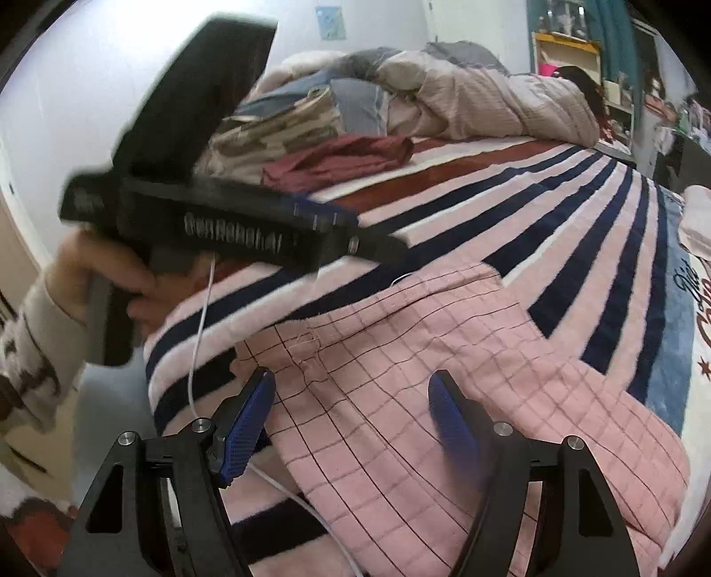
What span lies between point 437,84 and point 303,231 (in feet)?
2.33

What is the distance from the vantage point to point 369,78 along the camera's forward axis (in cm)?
55.1

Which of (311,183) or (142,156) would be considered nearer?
(142,156)

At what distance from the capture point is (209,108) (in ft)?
0.24

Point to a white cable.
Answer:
(201,320)

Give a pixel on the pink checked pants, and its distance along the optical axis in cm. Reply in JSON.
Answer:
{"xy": [400, 355], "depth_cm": 15.4}

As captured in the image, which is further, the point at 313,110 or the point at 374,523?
the point at 313,110

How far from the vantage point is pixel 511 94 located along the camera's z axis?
520 millimetres

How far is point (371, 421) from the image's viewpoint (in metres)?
0.13

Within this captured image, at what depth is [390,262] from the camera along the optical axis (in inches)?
5.56

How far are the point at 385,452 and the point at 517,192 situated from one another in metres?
0.45

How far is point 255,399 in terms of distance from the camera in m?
0.09

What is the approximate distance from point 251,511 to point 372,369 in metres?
0.12

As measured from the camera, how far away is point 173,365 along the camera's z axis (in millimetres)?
220

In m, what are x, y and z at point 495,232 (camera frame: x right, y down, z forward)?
(0.181, -0.086, 0.297)

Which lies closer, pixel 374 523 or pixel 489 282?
pixel 374 523

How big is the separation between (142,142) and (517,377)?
0.21m

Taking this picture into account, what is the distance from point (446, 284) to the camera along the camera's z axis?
187mm

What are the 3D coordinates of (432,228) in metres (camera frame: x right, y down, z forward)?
(0.103, -0.091, 0.318)
